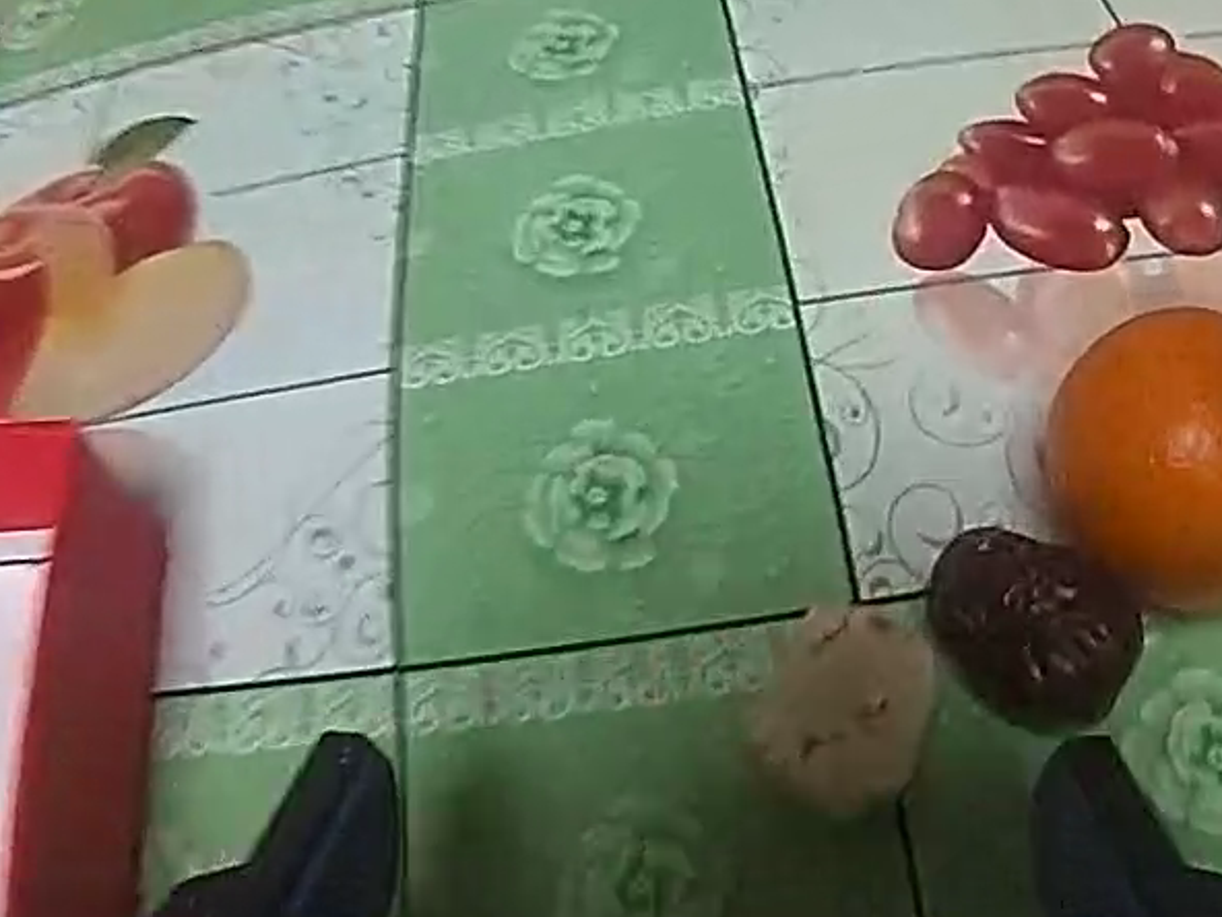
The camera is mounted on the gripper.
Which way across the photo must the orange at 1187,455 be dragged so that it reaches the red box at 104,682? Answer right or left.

left

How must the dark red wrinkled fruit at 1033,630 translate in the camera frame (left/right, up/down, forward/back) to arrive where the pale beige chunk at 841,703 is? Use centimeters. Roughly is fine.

left: 2, down: 1, back: 0

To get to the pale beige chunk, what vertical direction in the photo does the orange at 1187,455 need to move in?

down

